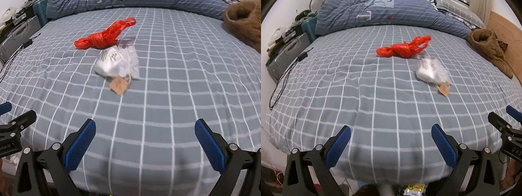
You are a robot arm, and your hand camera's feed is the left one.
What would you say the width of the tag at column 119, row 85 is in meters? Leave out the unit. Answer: 0.042
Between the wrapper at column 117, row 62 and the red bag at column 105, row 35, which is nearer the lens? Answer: wrapper
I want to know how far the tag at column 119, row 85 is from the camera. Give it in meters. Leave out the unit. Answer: 0.261
